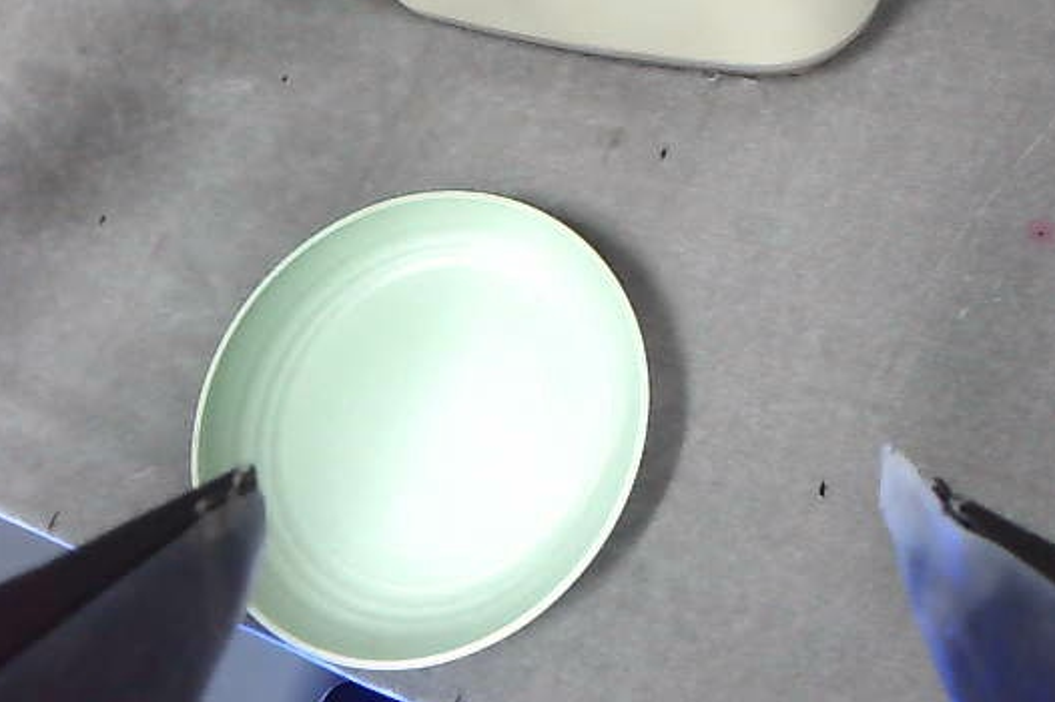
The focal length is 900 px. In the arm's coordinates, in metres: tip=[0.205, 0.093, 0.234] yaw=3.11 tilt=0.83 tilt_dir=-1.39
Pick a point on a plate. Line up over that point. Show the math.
Plate: pixel (428, 422)
Spot straight below the gripper: (714, 636)
Offset right in the picture ≈ -0.117 m
Offset up in the picture ≈ 0.087 m
Picture right, in the arm's axes = (cos(yaw), sin(yaw)) = (cos(3.11), sin(3.11)) = (-1.000, 0.032)
Picture up, in the arm's axes = (-sin(yaw), cos(yaw)) = (-0.032, -1.000)
Move = offset right * picture right + offset up * picture up = -0.117 * (-1.000, 0.032) + 0.087 * (-0.032, -1.000) = (0.114, -0.091) m
Goal = tip + move = (0.205, 0.093) + (0.114, -0.091) = (0.319, 0.002) m
Distance to move = sqrt(0.114^2 + (-0.091)^2) = 0.146 m
Already lined up (within 0.02 m)? 0.146 >= 0.02, so no
